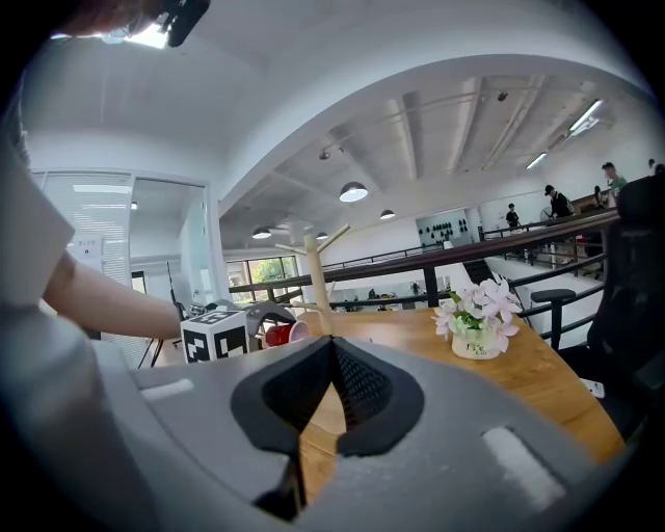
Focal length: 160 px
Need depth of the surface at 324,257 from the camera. 7.9 meters
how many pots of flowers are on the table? just one
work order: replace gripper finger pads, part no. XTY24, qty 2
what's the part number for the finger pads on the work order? the part number is XTY24.
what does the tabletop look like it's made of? wood, by the look of it
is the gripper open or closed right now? it's partly open, with a gap between the black fingers and nothing held in it.
